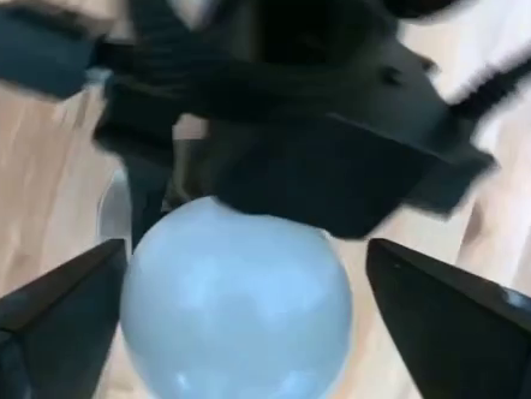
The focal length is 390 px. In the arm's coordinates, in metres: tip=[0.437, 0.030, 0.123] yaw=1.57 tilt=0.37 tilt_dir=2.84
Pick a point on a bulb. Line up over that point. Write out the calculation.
Bulb: at (238, 295)
Where the gripper would land: (252, 251)
Offset right in the picture ≈ -0.008 m
Offset up in the picture ≈ -0.006 m
Picture right, in the arm's axes = (cos(yaw), sin(yaw)) = (cos(1.57), sin(1.57)) = (0.001, 1.000)
Picture up, in the arm's axes = (-sin(yaw), cos(yaw)) = (-1.000, 0.001)
Move = offset right × picture right + offset up × picture up = -0.008 × (0.001, 1.000) + (-0.006) × (-1.000, 0.001) = (0.006, -0.008) m
Goal = tip + move = (0.437, 0.030) + (0.006, -0.008) = (0.443, 0.022) m
Distance to move = √(0.006² + (-0.008)²) = 0.010 m
Lined up before the move (within 0.02 m)? 0.010 < 0.02, so yes
